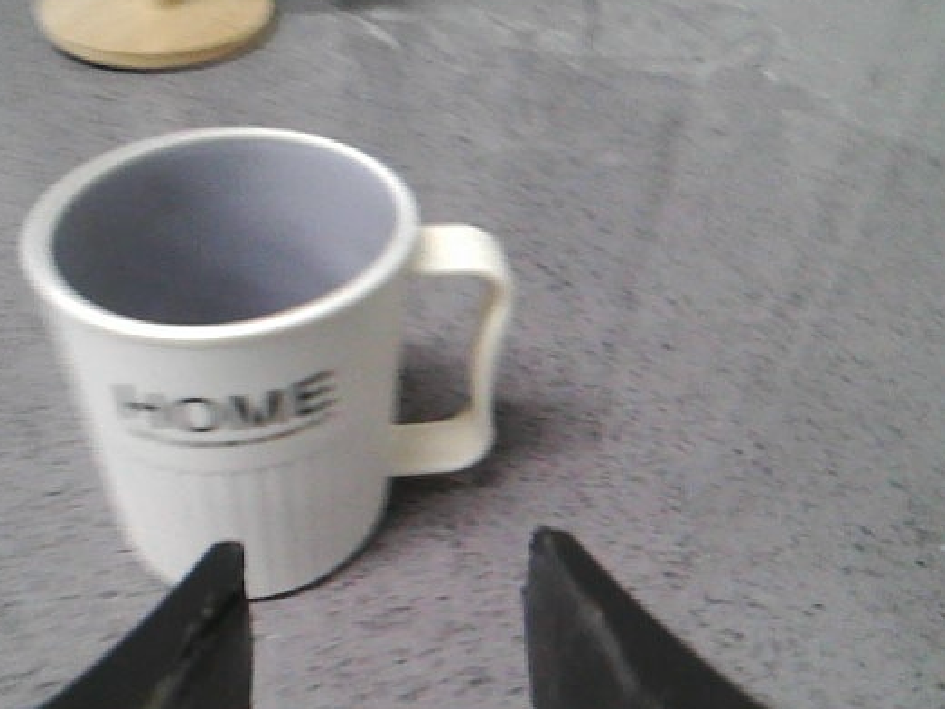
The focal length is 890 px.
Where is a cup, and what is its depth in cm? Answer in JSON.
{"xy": [217, 272], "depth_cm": 24.7}
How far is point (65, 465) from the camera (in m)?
0.269
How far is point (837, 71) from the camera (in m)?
0.473
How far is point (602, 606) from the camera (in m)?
0.088
